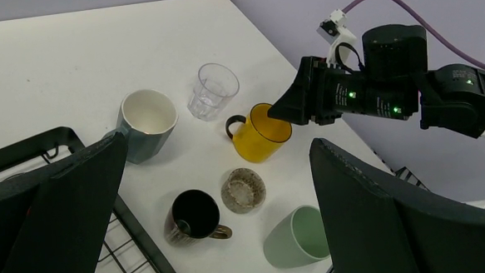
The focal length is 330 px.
**If you scanned the image starting at its left edge, which would you reach last, the grey mug near (146, 121) or the yellow mug near (258, 144)?**
the yellow mug

**Would a gripper nudging the grey mug near (146, 121) straight to the image's vertical midline push it left or right?**
right

**Pushing the dish rack near (134, 272) leftward: does that bring it nearer the image centre?**
no

